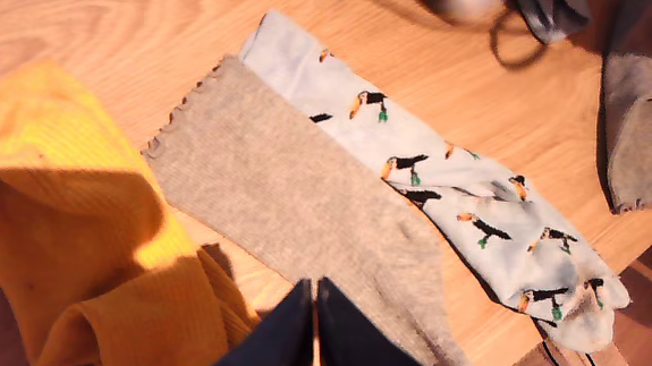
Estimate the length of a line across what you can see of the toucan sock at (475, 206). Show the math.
Actual size ≈ 27.4 cm
Endpoints: (271, 12), (612, 336)
Size in the image = sqrt((612 - 271)^2 + (336 - 12)^2) = 470 px
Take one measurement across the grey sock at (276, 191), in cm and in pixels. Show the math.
Actual size ≈ 20.5 cm
Endpoints: (175, 106), (460, 347)
Size in the image = sqrt((460 - 175)^2 + (347 - 106)^2) = 373 px
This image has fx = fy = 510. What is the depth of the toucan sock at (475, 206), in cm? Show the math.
Depth = focal length * actual size / size in the image = 510 * 27.4 / 470 = 29.7 cm
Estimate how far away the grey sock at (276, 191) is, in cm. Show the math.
Depth = focal length * actual size / size in the image = 510 * 20.5 / 373 = 28.0 cm
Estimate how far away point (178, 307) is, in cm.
21.4
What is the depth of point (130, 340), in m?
0.199
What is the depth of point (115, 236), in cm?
22.5
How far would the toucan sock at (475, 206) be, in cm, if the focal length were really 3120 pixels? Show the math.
Depth = focal length * actual size / size in the image = 3120 * 27.4 / 470 = 181.9 cm
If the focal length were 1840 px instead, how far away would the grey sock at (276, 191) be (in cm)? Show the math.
Depth = focal length * actual size / size in the image = 1840 * 20.5 / 373 = 101.1 cm
